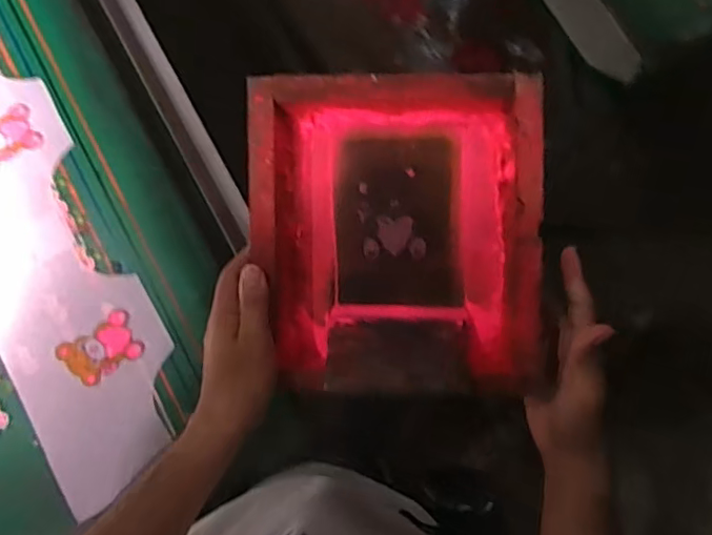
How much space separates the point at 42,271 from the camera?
67.4 cm

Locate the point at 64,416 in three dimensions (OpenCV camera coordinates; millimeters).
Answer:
(-321, 165, 653)

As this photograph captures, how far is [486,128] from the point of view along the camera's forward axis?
511mm

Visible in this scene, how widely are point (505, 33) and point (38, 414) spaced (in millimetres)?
1610

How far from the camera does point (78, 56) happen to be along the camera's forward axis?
74.6cm

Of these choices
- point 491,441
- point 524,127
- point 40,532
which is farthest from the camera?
point 491,441

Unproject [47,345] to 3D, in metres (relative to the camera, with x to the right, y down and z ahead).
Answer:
(-0.347, 0.088, 0.667)

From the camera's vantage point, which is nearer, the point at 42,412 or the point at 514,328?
the point at 514,328

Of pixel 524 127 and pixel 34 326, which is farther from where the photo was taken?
pixel 34 326

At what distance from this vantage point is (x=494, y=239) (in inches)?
20.36

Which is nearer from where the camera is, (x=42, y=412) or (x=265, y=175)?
(x=265, y=175)

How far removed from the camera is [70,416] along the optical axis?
654 millimetres

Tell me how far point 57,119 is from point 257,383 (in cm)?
46.9

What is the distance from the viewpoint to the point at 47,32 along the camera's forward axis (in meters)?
0.748

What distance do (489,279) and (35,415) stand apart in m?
0.512

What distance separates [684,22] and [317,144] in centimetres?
59.4

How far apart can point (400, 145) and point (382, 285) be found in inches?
4.93

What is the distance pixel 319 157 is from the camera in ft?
1.705

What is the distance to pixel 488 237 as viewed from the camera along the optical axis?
0.518 meters

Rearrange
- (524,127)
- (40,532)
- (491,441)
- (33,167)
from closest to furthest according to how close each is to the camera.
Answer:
(524,127) → (40,532) → (33,167) → (491,441)

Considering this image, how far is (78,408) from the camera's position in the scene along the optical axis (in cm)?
65.6

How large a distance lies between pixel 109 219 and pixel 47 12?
29.4 centimetres

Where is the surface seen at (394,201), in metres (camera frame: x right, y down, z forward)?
(0.035, -0.059, 0.520)
